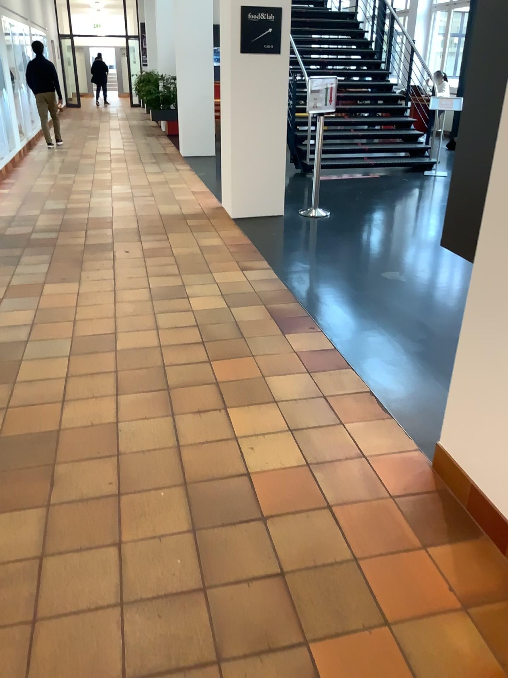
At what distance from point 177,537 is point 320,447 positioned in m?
0.75

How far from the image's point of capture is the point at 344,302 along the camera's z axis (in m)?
3.90

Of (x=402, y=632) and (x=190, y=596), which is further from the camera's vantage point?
(x=190, y=596)

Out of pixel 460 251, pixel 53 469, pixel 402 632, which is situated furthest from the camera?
pixel 53 469

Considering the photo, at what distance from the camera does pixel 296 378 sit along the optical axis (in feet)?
9.63

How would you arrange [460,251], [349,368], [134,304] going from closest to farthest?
1. [460,251]
2. [349,368]
3. [134,304]

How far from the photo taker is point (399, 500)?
2.10m

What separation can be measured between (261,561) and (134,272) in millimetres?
2978

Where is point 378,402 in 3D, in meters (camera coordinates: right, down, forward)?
(0.62, 0.35, 2.76)

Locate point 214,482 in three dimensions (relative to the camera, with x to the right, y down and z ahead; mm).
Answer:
(-151, 587, 2195)

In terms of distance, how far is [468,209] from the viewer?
1.94 meters

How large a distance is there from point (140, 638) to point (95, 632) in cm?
13

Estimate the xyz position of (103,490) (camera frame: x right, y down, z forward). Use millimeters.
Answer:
(-572, 604, 2148)

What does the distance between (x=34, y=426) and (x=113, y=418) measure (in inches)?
13.7

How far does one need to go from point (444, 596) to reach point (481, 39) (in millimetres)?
1720

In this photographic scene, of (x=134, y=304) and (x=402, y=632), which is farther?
(x=134, y=304)

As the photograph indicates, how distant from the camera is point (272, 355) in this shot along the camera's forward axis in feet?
10.4

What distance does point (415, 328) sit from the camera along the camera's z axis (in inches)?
139

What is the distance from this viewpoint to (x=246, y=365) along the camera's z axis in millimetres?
3057

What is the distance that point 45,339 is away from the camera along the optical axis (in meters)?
3.34

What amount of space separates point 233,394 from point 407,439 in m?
0.85

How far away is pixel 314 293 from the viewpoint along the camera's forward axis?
4.03 metres

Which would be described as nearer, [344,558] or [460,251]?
[344,558]
